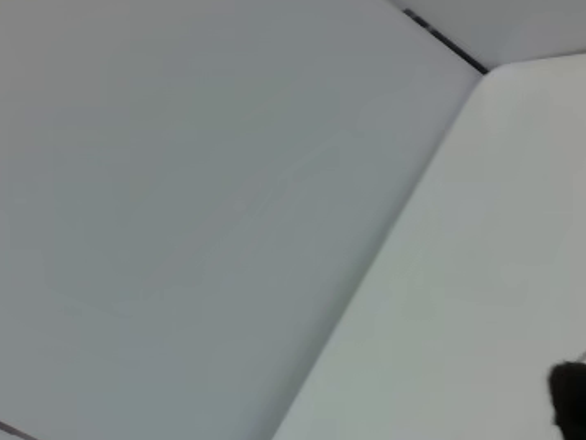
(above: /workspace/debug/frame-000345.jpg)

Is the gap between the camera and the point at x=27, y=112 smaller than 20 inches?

Nope.

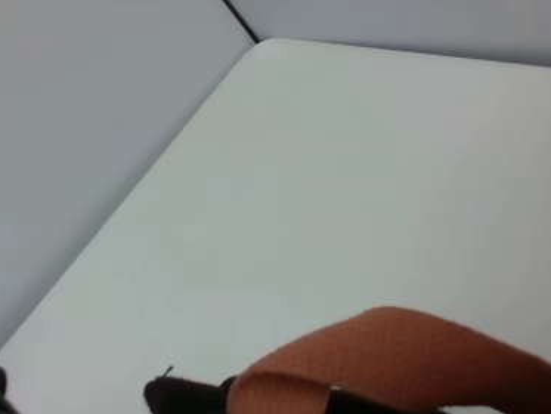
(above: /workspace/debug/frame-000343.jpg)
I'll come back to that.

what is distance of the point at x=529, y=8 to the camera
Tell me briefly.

21.0 inches.

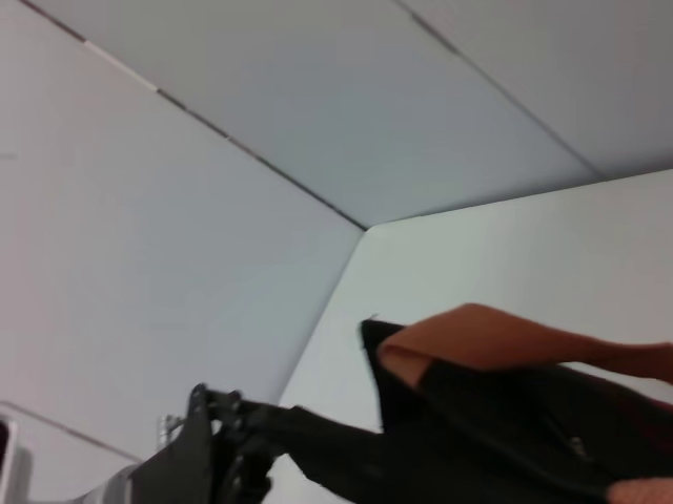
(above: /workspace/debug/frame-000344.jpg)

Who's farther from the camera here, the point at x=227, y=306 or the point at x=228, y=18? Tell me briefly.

That would be the point at x=227, y=306.

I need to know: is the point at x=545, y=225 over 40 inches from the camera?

Nope.

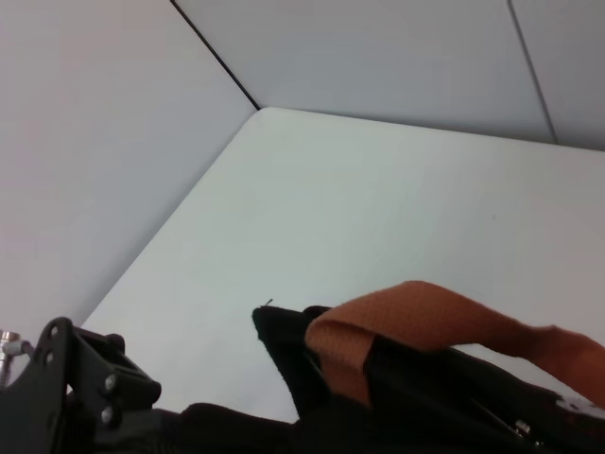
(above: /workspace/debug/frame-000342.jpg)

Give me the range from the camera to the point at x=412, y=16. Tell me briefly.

It's roughly 18.0 inches from the lens.

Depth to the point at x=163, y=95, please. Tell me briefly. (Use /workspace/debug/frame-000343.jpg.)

I'd say 29.8 inches.

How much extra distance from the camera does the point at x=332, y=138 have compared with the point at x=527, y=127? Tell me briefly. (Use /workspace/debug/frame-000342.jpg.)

Something like 6.1 inches.

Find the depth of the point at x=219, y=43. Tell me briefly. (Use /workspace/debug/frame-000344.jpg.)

About 24.8 inches from the camera.

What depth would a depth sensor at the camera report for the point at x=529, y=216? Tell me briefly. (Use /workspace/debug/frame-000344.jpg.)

I'd estimate 23.8 inches.

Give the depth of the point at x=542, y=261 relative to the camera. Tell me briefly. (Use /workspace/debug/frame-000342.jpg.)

Estimated at 16.5 inches.

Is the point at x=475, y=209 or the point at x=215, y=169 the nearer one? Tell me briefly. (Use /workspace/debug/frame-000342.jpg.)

The point at x=475, y=209, I think.

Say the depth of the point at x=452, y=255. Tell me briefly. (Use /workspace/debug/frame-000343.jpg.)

Around 19.9 inches.

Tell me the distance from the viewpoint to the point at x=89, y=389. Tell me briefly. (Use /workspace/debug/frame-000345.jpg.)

The point at x=89, y=389 sits about 27.3 inches away.

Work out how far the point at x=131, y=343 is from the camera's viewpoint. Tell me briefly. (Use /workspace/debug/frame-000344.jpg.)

I'd say 30.3 inches.

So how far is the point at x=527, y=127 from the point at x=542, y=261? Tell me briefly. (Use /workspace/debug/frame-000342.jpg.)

Straight line: 5.3 inches.

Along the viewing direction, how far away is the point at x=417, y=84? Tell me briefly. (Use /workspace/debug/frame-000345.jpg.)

Roughly 30.5 inches from the viewpoint.

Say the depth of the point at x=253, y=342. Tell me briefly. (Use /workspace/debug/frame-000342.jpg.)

About 20.5 inches.

